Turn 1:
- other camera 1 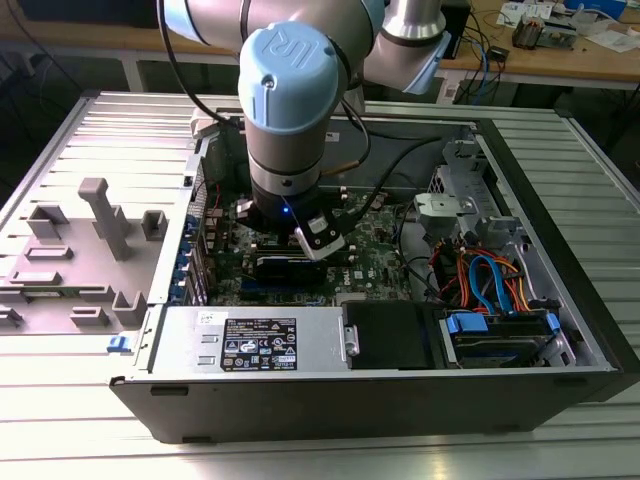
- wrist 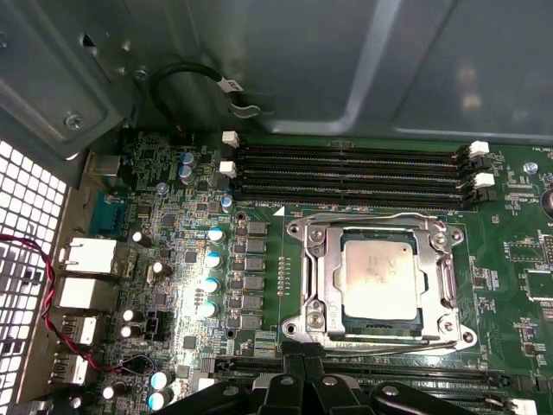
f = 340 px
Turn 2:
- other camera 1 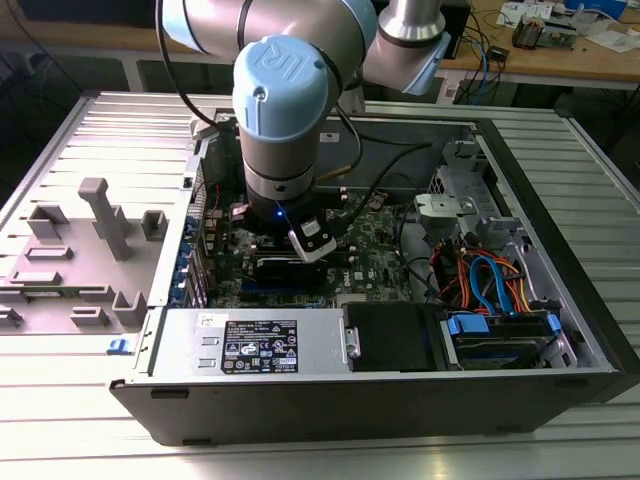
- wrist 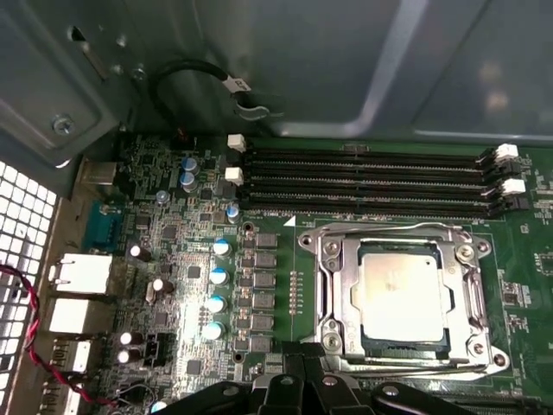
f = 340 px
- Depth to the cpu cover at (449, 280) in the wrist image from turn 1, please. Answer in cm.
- About 19 centimetres
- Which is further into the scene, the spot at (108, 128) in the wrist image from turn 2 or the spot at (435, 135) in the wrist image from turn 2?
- The spot at (435, 135) in the wrist image from turn 2
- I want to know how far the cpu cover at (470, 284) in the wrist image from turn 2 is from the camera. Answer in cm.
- About 17 centimetres
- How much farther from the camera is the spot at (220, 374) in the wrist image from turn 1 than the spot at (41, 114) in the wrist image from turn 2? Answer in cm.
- 4 centimetres
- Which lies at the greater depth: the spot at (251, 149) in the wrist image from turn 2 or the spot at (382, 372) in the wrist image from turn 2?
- The spot at (251, 149) in the wrist image from turn 2
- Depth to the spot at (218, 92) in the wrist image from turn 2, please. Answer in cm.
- About 17 centimetres
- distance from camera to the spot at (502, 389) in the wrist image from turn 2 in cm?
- About 16 centimetres
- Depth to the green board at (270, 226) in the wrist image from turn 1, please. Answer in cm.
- About 20 centimetres
